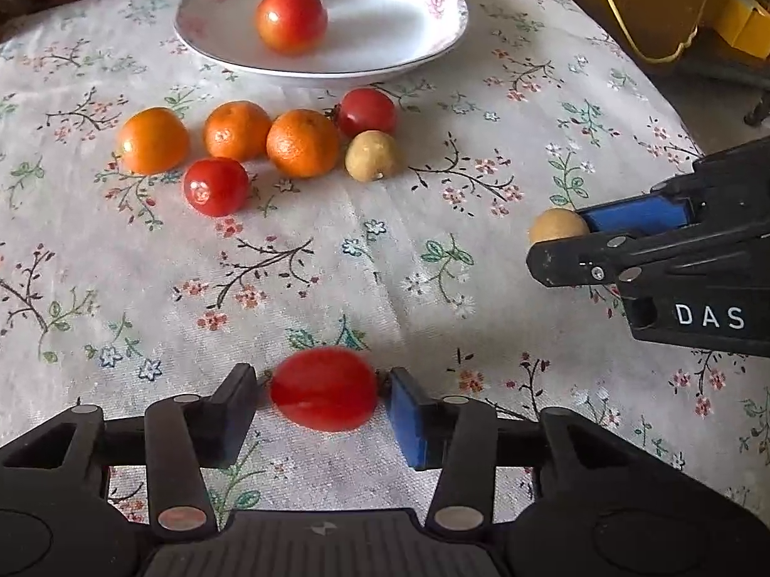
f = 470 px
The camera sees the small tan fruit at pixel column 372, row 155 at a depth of 7.9 in.
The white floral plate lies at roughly 11.2 in from the camera.
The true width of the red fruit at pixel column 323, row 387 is 1.3 in.
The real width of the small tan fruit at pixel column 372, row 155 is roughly 1.0 in.
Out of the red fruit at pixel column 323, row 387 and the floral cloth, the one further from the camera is the floral cloth.
